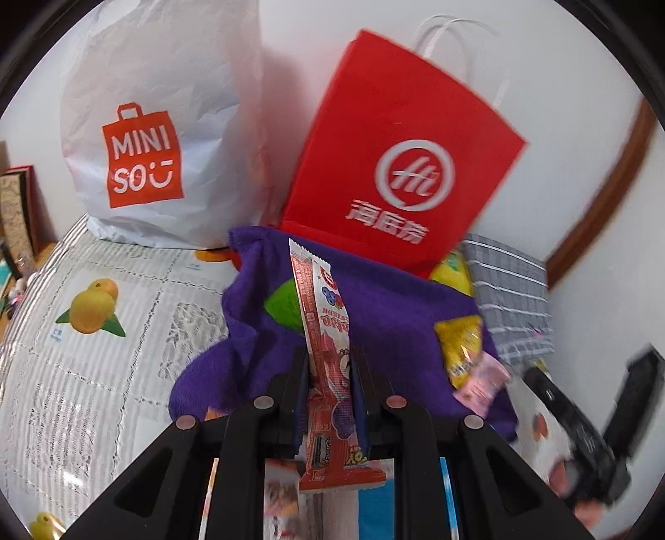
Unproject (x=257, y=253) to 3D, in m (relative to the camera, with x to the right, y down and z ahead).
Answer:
(-0.071, -0.035, 0.248)

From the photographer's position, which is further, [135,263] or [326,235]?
[326,235]

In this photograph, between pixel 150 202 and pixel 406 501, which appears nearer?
pixel 406 501

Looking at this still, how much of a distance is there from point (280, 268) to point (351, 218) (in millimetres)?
97

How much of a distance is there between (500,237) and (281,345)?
1.637 feet

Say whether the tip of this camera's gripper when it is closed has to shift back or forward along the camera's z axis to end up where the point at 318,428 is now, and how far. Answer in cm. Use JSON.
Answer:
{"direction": "back", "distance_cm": 3.6}

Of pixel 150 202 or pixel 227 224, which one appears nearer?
pixel 150 202

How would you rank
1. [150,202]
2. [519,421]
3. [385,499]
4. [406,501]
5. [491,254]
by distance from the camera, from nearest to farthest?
1. [406,501]
2. [385,499]
3. [150,202]
4. [519,421]
5. [491,254]

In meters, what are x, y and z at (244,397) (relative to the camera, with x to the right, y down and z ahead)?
(-0.064, 0.084, 0.176)

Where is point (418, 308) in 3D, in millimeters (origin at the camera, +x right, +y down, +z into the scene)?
(124, 28, 336)

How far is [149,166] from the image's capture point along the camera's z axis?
0.549 ft

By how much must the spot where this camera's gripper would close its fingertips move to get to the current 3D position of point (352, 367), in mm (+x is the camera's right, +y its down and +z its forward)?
(10, -1, -26)

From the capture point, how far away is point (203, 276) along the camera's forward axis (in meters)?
0.242

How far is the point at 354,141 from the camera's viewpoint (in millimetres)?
211

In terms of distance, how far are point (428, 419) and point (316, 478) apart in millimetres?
51

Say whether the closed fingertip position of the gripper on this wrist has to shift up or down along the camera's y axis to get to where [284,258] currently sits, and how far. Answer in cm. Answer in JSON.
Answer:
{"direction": "up", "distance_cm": 6.9}

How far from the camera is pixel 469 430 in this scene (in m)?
0.060

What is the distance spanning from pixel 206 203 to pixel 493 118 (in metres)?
0.302

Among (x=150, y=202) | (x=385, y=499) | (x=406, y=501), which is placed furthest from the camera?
(x=150, y=202)

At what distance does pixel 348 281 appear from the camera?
1.018 feet

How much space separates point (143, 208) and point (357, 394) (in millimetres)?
242

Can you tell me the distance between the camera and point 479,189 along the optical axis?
245 millimetres

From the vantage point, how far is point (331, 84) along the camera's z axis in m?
0.174

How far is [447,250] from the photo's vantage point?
12.45 inches

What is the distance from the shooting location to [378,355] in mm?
261

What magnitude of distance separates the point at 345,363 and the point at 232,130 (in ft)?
0.619

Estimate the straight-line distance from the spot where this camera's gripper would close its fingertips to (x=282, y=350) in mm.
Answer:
102
